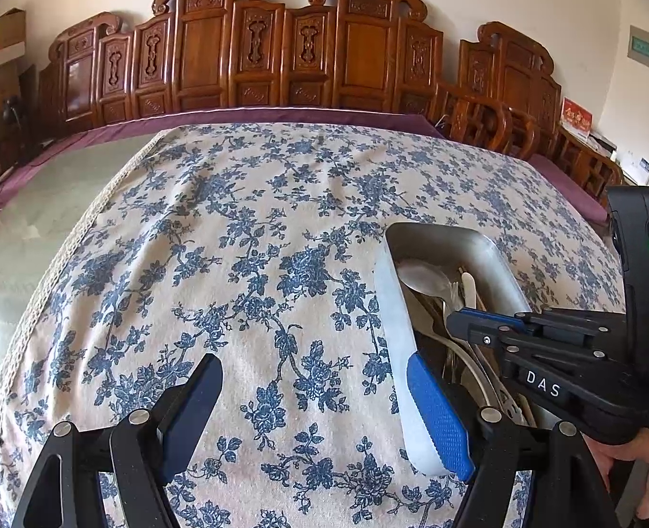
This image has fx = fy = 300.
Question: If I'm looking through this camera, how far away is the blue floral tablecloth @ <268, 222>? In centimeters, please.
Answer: 34 centimeters

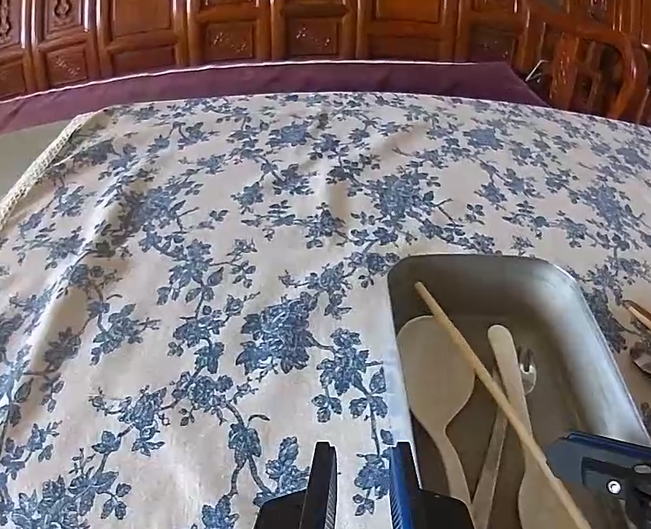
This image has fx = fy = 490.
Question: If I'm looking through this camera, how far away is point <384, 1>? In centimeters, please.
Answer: 116 centimeters

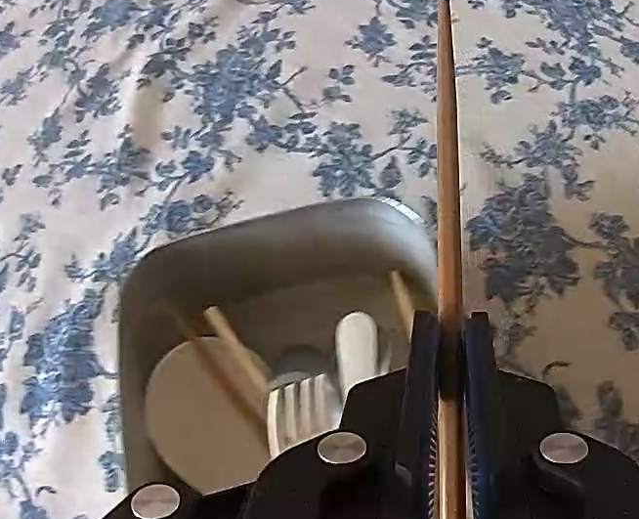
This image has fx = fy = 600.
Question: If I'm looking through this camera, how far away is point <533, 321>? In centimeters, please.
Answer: 25 centimeters

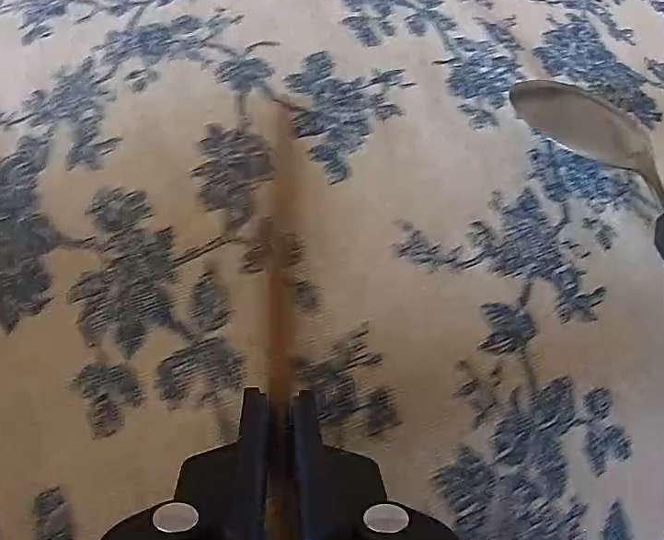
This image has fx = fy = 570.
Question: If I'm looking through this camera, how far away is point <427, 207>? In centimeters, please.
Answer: 16 centimeters

